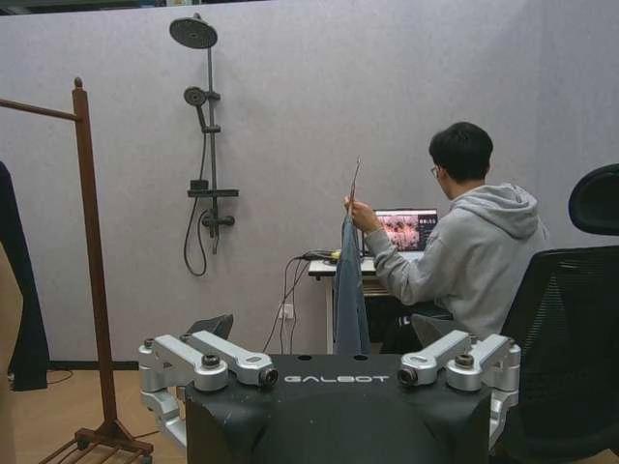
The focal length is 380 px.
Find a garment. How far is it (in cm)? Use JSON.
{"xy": [480, 248], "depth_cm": 111.6}
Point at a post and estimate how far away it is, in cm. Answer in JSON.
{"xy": [80, 97], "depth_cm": 140.7}
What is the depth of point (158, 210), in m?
2.295
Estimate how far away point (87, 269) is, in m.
2.367
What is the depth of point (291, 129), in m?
2.187
